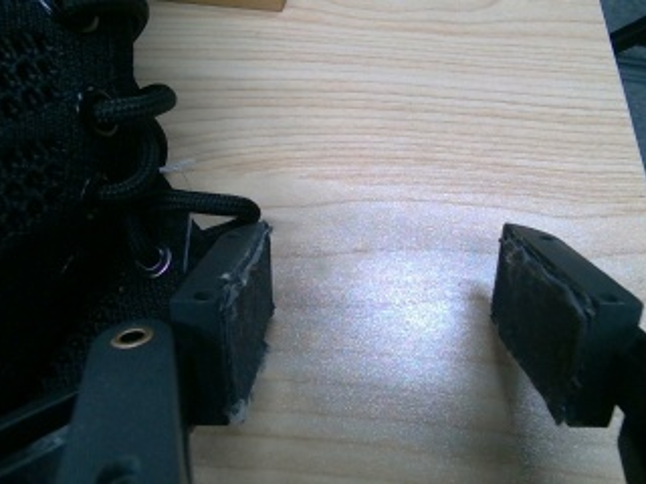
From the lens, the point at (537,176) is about 12.8 cm away.
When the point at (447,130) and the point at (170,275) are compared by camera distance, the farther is the point at (447,130).
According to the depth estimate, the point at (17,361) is 8.5 cm from the camera.
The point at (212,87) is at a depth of 14.9 cm.
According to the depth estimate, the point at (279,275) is 11.7 cm from the camera.
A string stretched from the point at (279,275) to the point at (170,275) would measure 2.7 cm.
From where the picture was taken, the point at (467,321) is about 10.9 cm away.
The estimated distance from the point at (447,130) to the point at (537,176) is 3.1 cm.
